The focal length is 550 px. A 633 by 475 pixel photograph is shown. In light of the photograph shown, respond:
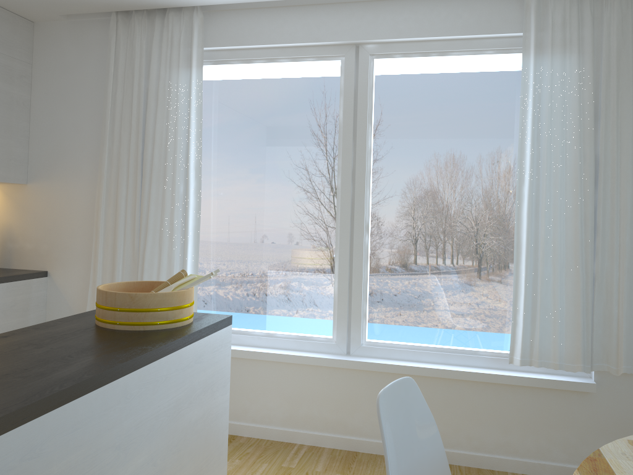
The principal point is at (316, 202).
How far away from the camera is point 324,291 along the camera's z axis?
3428mm

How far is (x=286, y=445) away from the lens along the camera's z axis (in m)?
3.30

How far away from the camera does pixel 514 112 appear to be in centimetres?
319

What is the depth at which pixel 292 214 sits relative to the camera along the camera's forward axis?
137 inches

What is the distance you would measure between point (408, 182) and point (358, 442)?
5.17ft

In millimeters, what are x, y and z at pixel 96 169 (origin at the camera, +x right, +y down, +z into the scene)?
(-1505, -231, 3737)

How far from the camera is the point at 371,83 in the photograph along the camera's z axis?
11.1 ft

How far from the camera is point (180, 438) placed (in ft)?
6.37

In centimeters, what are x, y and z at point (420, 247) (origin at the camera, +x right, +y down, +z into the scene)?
(63, 27, 329)

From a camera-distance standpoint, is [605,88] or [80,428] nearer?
[80,428]

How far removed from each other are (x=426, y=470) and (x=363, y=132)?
210 cm

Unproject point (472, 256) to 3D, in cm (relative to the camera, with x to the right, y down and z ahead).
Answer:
(92, 31, 322)

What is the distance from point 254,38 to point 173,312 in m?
2.03

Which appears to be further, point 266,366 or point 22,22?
point 22,22

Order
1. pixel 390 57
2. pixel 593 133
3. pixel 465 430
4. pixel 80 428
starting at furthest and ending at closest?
pixel 390 57, pixel 465 430, pixel 593 133, pixel 80 428

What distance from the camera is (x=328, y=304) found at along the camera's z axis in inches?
135

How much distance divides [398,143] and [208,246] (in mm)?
1411

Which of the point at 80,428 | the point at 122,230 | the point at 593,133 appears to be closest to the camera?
the point at 80,428

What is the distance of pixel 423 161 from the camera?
331 cm

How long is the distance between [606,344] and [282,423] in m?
1.90

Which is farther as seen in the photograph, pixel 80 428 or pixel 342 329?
pixel 342 329

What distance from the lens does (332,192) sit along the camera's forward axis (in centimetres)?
343

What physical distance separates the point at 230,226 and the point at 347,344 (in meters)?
1.06
